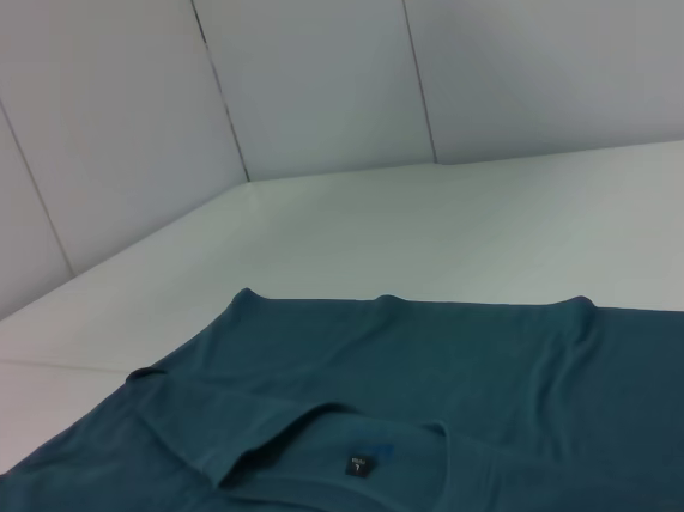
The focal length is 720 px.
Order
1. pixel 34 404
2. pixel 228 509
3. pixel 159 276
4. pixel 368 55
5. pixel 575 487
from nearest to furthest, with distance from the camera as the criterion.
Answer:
pixel 575 487, pixel 228 509, pixel 34 404, pixel 159 276, pixel 368 55

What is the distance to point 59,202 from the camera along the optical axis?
1.04 m

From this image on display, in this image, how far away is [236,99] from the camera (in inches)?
49.60

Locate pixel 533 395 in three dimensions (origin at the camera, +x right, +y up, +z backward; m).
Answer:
(0.131, -0.095, -0.494)

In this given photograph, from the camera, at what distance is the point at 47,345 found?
0.83 metres

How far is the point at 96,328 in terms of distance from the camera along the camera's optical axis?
844mm

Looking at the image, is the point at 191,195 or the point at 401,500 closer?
the point at 401,500

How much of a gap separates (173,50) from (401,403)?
2.813 ft

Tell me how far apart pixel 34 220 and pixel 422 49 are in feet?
1.95

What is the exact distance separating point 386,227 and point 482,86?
0.28 meters

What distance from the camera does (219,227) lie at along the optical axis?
1.11 metres

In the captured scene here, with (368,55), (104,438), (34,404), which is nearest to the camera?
(104,438)

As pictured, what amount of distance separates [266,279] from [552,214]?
33.2 centimetres

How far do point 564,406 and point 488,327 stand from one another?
0.13 metres

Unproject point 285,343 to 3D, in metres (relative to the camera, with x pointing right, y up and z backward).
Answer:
(-0.052, -0.081, -0.668)

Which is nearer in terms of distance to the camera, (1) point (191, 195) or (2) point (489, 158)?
(2) point (489, 158)

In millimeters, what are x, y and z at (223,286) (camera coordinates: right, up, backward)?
(-140, -36, -862)

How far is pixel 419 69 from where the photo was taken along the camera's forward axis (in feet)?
3.49

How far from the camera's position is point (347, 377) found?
0.58 metres

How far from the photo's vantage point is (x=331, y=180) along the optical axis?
1.19m

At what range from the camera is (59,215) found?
3.428ft

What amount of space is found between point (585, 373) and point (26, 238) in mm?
788

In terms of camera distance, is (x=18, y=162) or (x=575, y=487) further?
(x=18, y=162)
